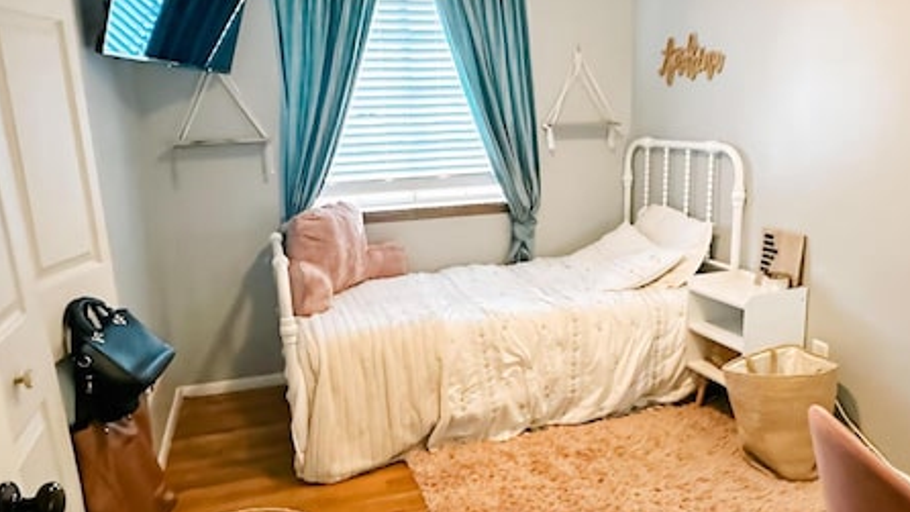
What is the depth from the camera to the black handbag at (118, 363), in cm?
147.2
